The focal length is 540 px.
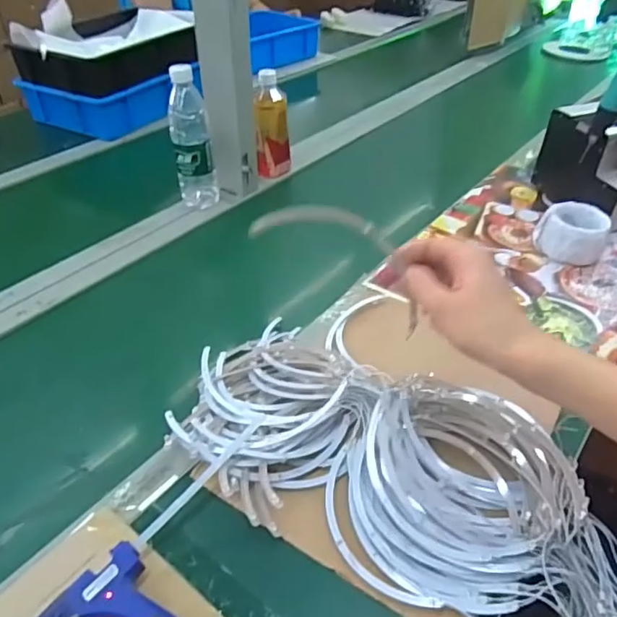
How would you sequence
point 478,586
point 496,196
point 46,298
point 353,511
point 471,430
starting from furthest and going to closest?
point 496,196, point 46,298, point 471,430, point 353,511, point 478,586

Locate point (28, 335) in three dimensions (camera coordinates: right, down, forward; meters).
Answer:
(-0.354, 0.034, 0.686)

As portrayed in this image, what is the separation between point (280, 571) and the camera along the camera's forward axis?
465 mm

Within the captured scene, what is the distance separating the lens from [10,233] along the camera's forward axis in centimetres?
145.4

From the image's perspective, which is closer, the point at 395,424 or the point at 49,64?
the point at 395,424

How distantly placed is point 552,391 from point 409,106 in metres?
1.23

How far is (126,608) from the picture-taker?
41.5cm

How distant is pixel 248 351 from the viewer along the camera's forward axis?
25.39 inches

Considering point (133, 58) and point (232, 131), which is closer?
point (232, 131)

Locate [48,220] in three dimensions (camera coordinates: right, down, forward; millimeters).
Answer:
(-741, -250, 1544)

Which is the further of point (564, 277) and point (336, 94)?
point (336, 94)

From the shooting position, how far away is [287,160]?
1045 millimetres

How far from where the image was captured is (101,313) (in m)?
0.76

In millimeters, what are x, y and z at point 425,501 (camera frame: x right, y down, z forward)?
(103, 169, 477)

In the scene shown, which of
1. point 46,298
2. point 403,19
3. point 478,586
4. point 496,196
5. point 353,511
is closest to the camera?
point 478,586

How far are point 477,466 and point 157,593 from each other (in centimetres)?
29.9

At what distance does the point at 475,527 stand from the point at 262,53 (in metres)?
1.42

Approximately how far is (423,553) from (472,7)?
1.64 metres

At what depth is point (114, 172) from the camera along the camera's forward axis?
154.5cm

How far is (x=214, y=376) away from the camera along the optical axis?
611 mm

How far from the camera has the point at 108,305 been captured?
0.78 meters

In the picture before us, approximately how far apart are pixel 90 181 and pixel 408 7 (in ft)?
4.78

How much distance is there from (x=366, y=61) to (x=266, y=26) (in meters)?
0.86
